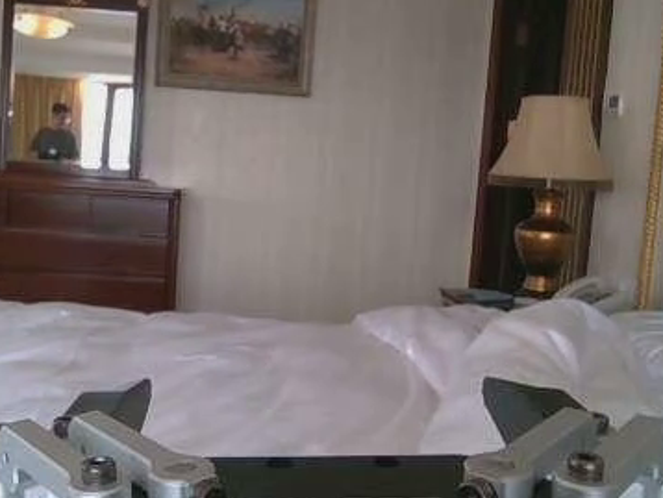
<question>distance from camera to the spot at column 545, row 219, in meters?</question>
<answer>2.667 meters</answer>
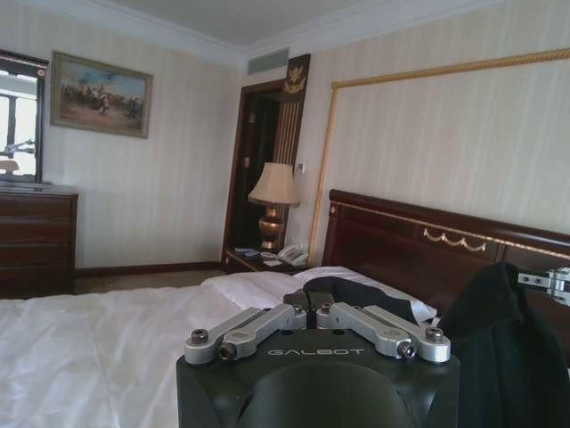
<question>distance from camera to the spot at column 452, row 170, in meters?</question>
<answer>1.928 meters</answer>
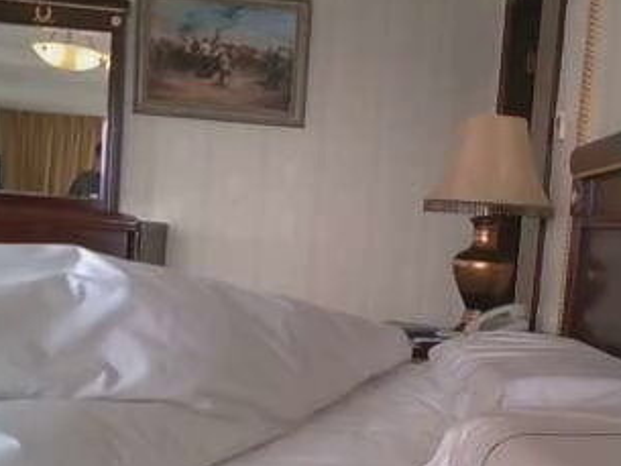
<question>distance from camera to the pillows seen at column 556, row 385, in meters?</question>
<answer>1.303 meters</answer>
